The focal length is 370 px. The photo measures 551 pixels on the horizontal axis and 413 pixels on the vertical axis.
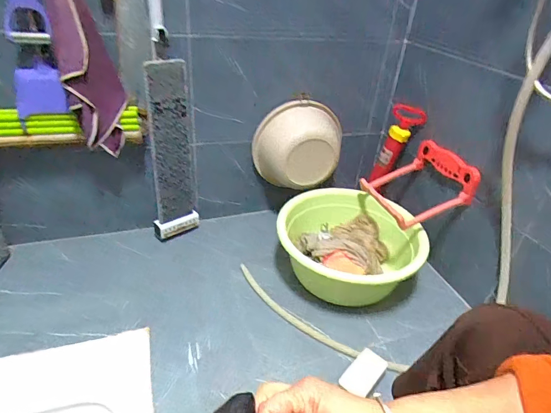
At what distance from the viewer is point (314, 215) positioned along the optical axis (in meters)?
1.130

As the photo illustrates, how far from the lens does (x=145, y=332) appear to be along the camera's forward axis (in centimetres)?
88.2

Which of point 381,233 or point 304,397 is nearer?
point 304,397

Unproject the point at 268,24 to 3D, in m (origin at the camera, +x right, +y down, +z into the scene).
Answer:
(-0.021, -0.501, 1.005)

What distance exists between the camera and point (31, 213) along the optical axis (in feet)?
3.644

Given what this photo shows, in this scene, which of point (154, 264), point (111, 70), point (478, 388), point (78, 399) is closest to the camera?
point (478, 388)

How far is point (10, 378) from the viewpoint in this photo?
788 millimetres

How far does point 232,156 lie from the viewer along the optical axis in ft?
3.757

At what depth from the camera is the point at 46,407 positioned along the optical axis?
0.773m

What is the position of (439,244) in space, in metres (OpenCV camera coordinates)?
(0.453, 0.105, 1.006)

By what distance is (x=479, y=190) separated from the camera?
0.948 m

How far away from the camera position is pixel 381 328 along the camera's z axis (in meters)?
0.934

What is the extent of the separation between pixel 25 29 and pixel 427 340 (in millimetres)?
1172

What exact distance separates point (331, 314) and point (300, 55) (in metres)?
0.810

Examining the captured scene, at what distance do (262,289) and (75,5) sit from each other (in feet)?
2.672

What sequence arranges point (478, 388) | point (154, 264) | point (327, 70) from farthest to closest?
point (327, 70), point (154, 264), point (478, 388)

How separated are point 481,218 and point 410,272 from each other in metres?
0.277

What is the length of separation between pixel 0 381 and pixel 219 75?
3.015ft

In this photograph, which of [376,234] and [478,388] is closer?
[478,388]

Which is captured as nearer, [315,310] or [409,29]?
[315,310]

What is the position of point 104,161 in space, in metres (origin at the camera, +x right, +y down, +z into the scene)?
(-0.505, -0.133, 1.079)

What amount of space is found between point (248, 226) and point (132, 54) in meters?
0.605

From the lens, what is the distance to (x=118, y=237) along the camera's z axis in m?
1.145
